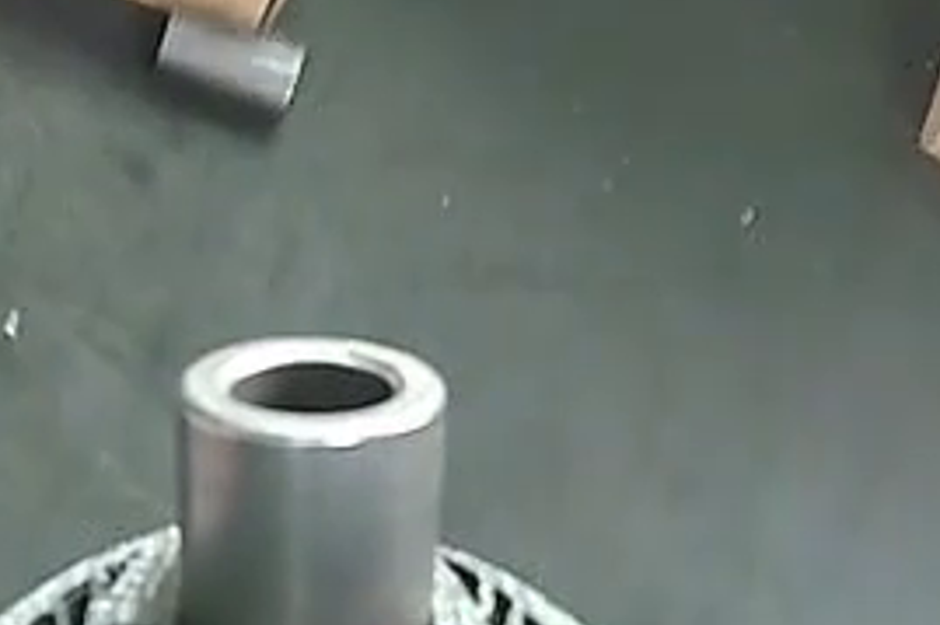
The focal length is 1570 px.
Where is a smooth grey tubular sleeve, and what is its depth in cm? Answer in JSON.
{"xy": [309, 591], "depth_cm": 11.8}
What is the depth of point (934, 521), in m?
0.42
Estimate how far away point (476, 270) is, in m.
0.41
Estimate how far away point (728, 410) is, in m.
0.41
